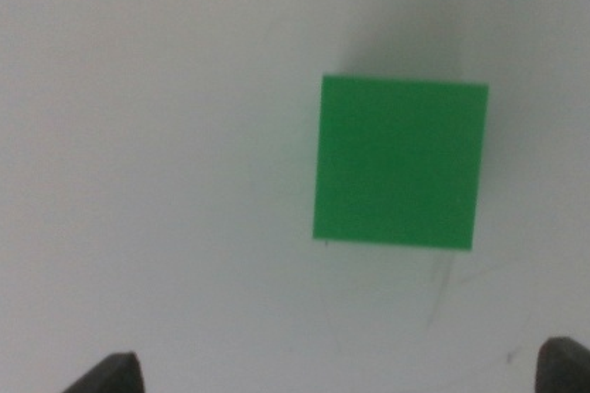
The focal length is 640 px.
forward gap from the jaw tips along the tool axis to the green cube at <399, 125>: 94 millimetres
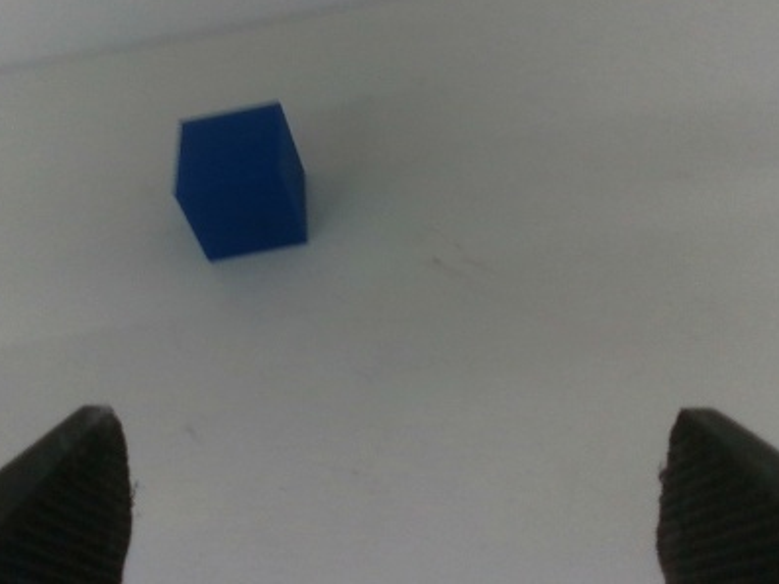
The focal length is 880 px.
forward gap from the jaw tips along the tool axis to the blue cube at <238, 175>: 276 millimetres
